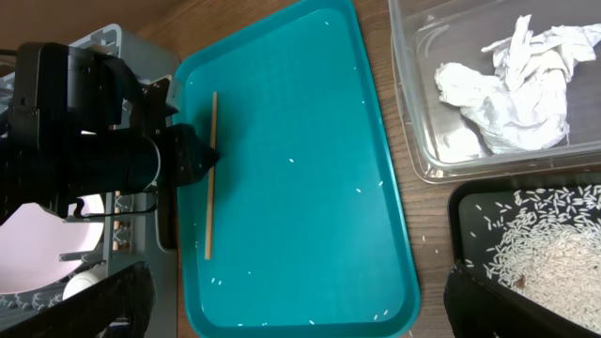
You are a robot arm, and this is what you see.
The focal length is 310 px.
- the spot at (558, 310) observed depth: 25 centimeters
- the spot at (14, 175) depth value: 21 centimeters
- depth of the spot at (230, 83): 45 centimeters
- farther from lens, the spot at (166, 277) or the spot at (354, 139): The spot at (166, 277)
- the spot at (281, 215) range from camera: 38 centimeters
- depth of the spot at (139, 237): 41 centimeters
